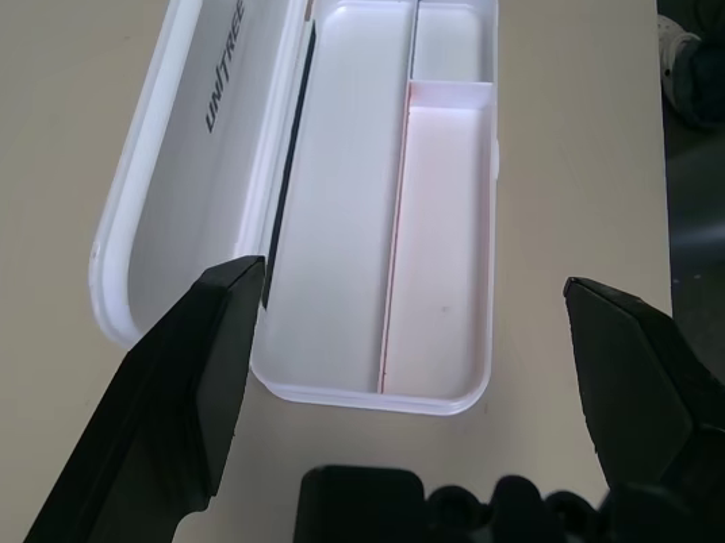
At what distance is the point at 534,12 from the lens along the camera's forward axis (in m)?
0.252

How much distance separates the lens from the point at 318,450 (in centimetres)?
18.2

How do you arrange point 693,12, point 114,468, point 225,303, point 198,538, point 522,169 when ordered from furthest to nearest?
point 693,12 → point 522,169 → point 198,538 → point 225,303 → point 114,468

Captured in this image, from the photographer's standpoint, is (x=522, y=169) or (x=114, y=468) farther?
(x=522, y=169)

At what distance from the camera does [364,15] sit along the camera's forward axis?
0.820ft

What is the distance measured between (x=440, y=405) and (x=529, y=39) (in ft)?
0.575

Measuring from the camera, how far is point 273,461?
0.597 feet

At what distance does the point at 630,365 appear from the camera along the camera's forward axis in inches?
3.64

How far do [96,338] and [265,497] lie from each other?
8.9 centimetres

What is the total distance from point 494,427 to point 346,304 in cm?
6.7

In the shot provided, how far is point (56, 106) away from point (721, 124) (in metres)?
1.170

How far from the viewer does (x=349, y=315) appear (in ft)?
0.645

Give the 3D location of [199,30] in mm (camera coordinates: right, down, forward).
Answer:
(-46, -69, 153)

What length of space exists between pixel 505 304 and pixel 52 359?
0.559ft

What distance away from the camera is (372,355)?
19.1cm

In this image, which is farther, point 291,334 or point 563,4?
point 563,4

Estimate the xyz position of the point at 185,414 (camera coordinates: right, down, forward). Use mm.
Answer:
(-26, 21, 79)

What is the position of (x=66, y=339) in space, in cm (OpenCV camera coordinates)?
(-11.2, 2.6, 20.5)

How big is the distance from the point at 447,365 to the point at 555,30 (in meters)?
0.169

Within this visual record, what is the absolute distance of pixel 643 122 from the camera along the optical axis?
0.223 meters

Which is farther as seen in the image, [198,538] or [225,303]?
[198,538]

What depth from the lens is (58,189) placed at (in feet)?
0.760

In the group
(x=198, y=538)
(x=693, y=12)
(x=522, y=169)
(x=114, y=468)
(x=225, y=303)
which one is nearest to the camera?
(x=114, y=468)
